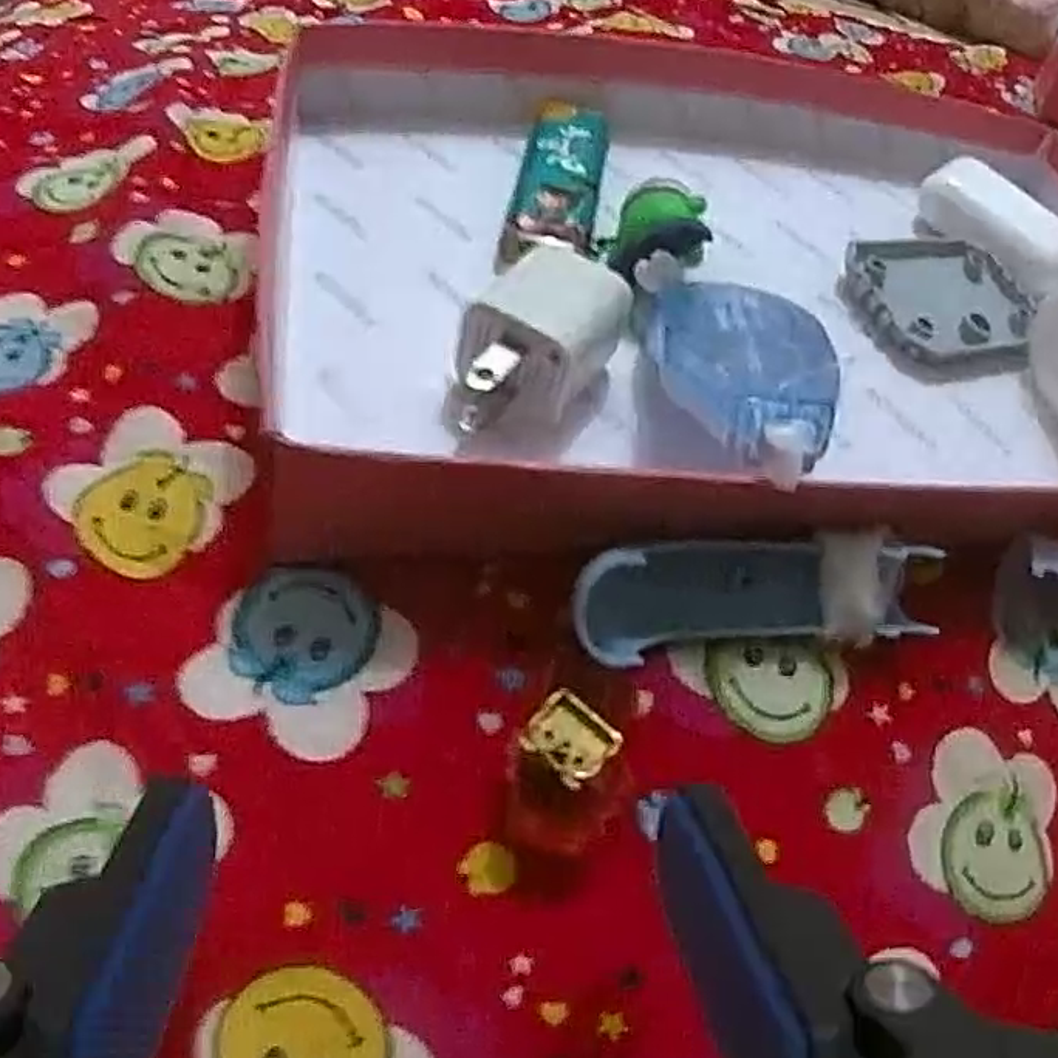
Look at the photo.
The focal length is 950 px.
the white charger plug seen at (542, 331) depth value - 7.1 in.
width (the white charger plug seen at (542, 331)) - 1.1 in.
